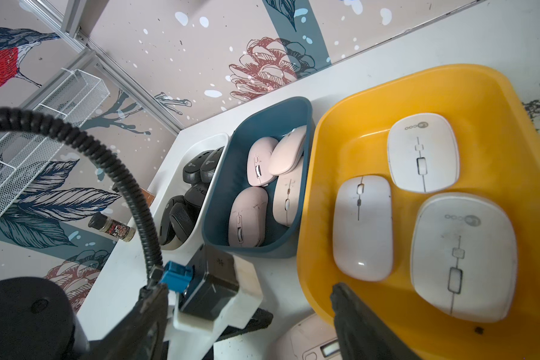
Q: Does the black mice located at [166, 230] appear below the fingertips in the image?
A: No.
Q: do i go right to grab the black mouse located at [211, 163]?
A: No
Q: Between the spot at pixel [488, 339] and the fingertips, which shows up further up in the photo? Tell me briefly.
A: In the photo, the fingertips appear further up.
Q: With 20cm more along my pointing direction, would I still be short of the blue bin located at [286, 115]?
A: Yes
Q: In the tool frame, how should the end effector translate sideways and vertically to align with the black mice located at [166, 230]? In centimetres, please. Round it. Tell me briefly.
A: The gripper should go 16cm left and 17cm down.
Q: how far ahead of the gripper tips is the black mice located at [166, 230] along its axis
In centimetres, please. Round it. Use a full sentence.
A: The approach depth from the fingertips to the black mice located at [166, 230] is about 24cm.
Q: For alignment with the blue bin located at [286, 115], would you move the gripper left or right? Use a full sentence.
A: Relative to the end effector, the blue bin located at [286, 115] falls on the right.
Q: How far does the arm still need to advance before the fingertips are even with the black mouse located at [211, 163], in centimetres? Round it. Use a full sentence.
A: The black mouse located at [211, 163] lies ahead of the gripper tips, along the gripper axis, by 30cm.
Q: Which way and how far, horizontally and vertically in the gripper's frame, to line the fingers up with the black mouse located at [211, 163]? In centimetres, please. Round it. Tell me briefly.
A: The gripper should go 8cm left and 6cm down.
